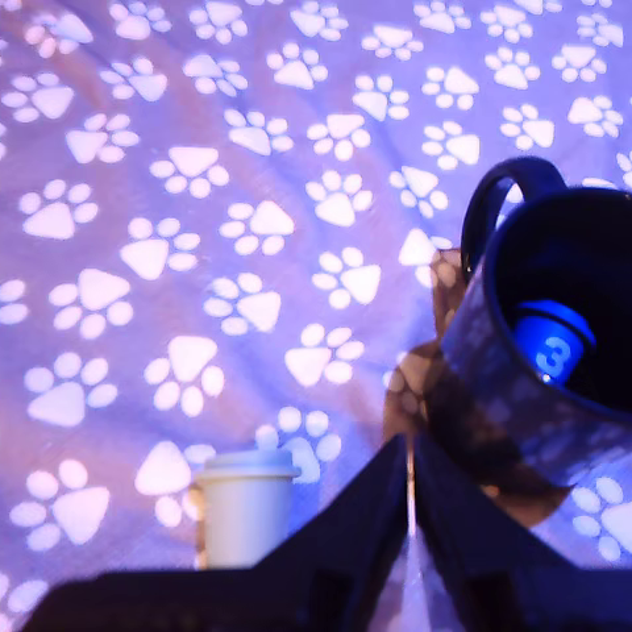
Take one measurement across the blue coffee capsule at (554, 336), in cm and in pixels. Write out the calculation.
Physical size ≈ 3.0 cm
Edge pixels: (529, 302), (575, 365)
Apparent size = √((575 − 529)² + (365 − 302)²) = 78 px
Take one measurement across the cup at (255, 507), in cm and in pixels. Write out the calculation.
Physical size ≈ 2.9 cm
Edge pixels: (204, 514), (289, 503)
Apparent size = √((289 − 204)² + (514 − 503)²) = 86 px
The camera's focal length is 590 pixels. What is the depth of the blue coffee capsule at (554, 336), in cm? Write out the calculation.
Distance from the camera = focal length × physical size ÷ apparent size = 590 × 3.0 ÷ 78 = 22.7 cm
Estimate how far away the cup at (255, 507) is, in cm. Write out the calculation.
Distance from the camera = focal length × physical size ÷ apparent size = 590 × 2.9 ÷ 86 = 19.9 cm
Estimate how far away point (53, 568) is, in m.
0.205
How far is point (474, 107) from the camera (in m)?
0.335
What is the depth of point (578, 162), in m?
0.326
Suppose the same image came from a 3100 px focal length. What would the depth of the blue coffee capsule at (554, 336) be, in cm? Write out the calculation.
Distance from the camera = focal length × physical size ÷ apparent size = 3100 × 3.0 ÷ 78 = 119.2 cm
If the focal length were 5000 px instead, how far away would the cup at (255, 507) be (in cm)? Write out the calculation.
Distance from the camera = focal length × physical size ÷ apparent size = 5000 × 2.9 ÷ 86 = 168.6 cm
